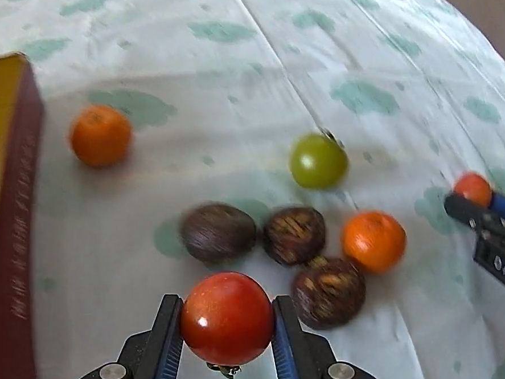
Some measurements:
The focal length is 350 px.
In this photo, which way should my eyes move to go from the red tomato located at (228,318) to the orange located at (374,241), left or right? right
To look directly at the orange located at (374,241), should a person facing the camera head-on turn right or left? left
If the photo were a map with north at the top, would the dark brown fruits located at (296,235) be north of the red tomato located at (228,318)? yes
